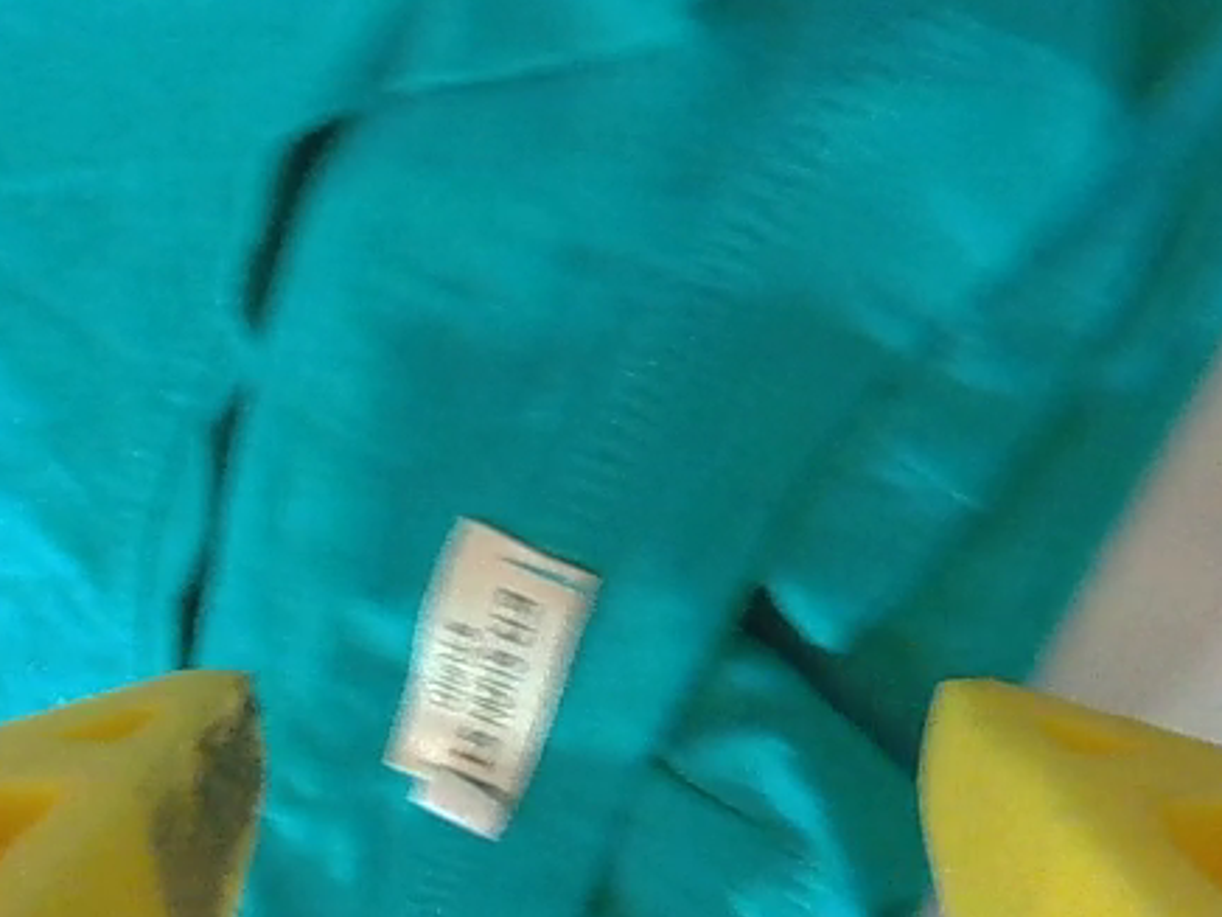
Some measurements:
- How much is the width of the collar label?
- Roughly 1.8 centimeters.
